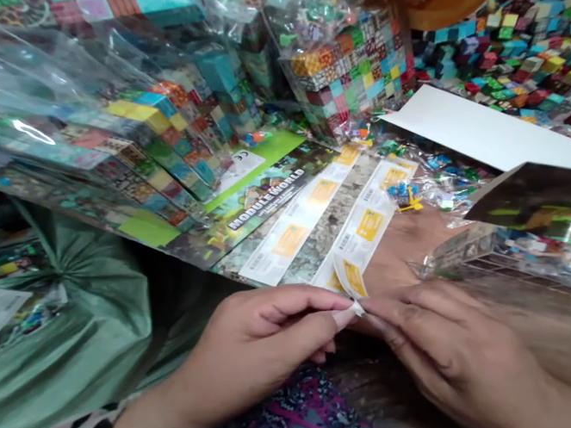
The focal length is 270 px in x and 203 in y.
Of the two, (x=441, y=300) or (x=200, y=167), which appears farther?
(x=200, y=167)

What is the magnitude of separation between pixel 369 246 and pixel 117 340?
0.424 m

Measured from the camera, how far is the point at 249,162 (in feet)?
1.260

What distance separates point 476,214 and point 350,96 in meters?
0.281

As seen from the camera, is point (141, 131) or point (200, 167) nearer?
point (141, 131)

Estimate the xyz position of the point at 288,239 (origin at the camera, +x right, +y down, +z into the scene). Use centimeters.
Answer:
(0.5, 3.9, 32.1)

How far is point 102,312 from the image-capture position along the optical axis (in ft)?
1.592

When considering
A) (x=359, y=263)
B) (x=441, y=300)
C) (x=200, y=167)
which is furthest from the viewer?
(x=200, y=167)

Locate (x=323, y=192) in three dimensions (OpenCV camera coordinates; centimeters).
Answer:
(5.0, -3.5, 34.6)

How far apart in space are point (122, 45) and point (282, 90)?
0.646ft

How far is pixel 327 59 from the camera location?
0.920 feet

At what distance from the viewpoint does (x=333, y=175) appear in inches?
14.24

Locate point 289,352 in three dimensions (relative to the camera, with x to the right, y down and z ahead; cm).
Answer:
(0.3, 9.9, 15.2)

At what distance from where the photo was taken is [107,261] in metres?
0.516

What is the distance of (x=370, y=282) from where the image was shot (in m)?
0.275

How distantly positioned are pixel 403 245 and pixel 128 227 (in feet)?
1.047

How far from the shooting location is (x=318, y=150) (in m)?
0.379

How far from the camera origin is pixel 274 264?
0.306 meters

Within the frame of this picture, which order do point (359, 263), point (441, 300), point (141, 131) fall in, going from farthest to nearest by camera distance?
1. point (359, 263)
2. point (141, 131)
3. point (441, 300)

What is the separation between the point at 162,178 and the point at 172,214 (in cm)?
5.5

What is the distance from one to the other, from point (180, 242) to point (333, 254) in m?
0.178

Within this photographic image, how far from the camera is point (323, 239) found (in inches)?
12.34
